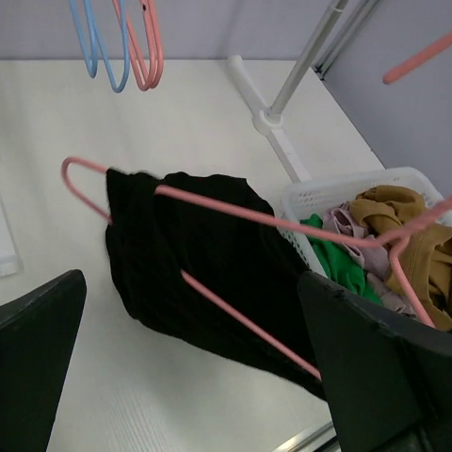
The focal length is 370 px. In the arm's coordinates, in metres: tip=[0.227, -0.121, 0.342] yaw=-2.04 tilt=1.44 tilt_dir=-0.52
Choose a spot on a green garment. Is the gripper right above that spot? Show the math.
Green garment: pixel (341, 268)
Going straight down, the gripper lands at: (101, 394)
Gap right in the picture ≈ 0.292 m
Gap up in the picture ≈ 0.162 m
Picture right, in the arm's axes = (cos(yaw), sin(yaw)) = (cos(-2.04), sin(-2.04)) = (-0.452, -0.892)
Picture up, in the arm's axes = (-sin(yaw), cos(yaw)) = (0.892, -0.452)
Move = gap right · picture right + gap up · picture up = 0.292 · (-0.452, -0.892) + 0.162 · (0.892, -0.452) = (0.013, -0.334) m
New position = tip + move = (0.227, -0.121) + (0.013, -0.334) = (0.240, -0.455) m
Length of the move = √(0.013² + (-0.334)²) = 0.334 m
Lined up (within 0.02 m)? 0.334 ≥ 0.02, so no
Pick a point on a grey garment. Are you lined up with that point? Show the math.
Grey garment: pixel (395, 301)
Going straight down, the gripper lands at: (101, 394)
Gap right in the picture ≈ 0.360 m
Gap up in the picture ≈ 0.117 m
Picture right, in the arm's axes = (cos(yaw), sin(yaw)) = (cos(-2.04), sin(-2.04)) = (-0.452, -0.892)
Picture up, in the arm's axes = (-sin(yaw), cos(yaw)) = (0.892, -0.452)
Move = gap right · picture right + gap up · picture up = 0.360 · (-0.452, -0.892) + 0.117 · (0.892, -0.452) = (-0.058, -0.374) m
New position = tip + move = (0.227, -0.121) + (-0.058, -0.374) = (0.169, -0.495) m
Length of the move = √((-0.058)² + (-0.374)²) = 0.378 m
Lined up (within 0.02 m)? 0.378 ≥ 0.02, so no
